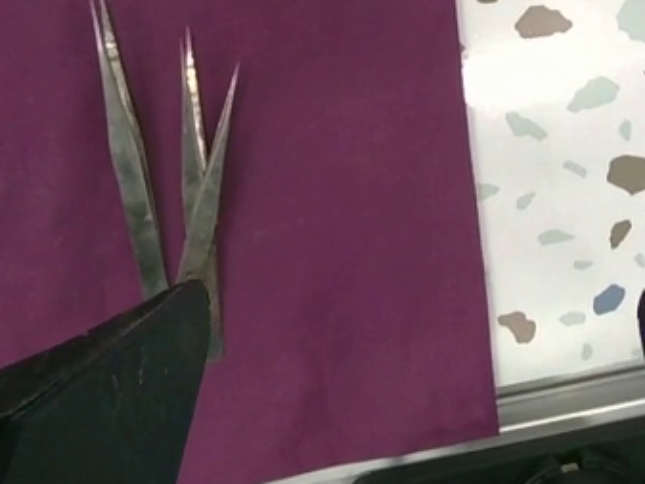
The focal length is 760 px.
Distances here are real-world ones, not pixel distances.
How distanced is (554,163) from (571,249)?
40 mm

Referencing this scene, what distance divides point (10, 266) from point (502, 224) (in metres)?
0.186

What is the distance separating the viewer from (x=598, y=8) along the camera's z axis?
26.1 centimetres

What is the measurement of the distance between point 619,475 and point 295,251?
0.187 meters

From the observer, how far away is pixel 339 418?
1.074 ft

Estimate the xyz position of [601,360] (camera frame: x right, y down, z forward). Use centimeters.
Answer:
(12.5, 5.3, 32.5)

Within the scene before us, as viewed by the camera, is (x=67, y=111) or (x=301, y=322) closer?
(x=67, y=111)

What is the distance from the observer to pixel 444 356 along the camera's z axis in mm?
317

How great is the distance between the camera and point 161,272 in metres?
0.293

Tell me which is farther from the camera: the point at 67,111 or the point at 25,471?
the point at 67,111

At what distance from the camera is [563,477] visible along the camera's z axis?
1.087 feet

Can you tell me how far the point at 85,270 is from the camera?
0.965 ft

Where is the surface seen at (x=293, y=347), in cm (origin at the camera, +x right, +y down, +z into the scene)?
(-1.1, 4.3, 31.3)

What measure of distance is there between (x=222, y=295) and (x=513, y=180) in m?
0.122

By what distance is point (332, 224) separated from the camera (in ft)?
0.957

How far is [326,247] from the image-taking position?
11.64 inches

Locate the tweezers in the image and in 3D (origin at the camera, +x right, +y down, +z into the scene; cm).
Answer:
[131,165], at (-6.6, -2.7, 27.3)

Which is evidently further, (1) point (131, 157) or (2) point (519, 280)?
(2) point (519, 280)
